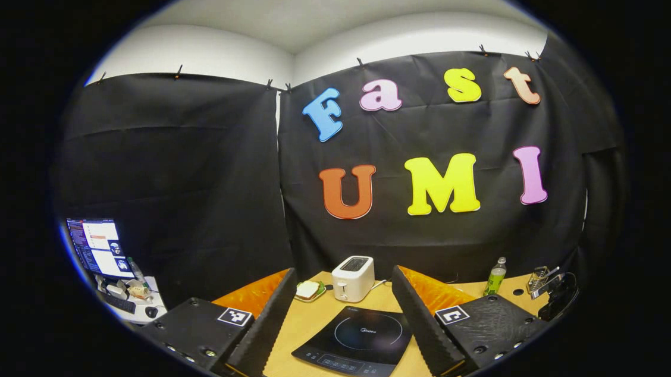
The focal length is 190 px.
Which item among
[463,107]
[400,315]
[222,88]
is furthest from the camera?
[222,88]

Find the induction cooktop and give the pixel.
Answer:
(358, 341)

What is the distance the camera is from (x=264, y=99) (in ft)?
3.494

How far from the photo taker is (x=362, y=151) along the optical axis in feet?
2.989

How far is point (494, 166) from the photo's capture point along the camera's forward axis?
0.617 m

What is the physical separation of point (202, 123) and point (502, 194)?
4.910 feet

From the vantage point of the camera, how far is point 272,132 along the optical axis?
1102 millimetres

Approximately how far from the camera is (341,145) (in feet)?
3.150

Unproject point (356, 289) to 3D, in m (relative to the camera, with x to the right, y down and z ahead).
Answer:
(0.069, 0.418, 0.603)

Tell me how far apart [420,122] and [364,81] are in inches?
16.07

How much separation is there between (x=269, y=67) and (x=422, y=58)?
1416 millimetres

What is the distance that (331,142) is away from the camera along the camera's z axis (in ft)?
3.231

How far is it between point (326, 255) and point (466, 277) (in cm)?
74.4

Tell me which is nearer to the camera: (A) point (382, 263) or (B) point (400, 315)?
(B) point (400, 315)

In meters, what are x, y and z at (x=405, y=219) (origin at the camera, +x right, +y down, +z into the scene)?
(0.315, 0.159, 0.810)

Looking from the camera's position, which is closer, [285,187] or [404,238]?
[404,238]

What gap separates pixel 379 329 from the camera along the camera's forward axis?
1.297ft

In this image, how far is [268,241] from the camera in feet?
3.255
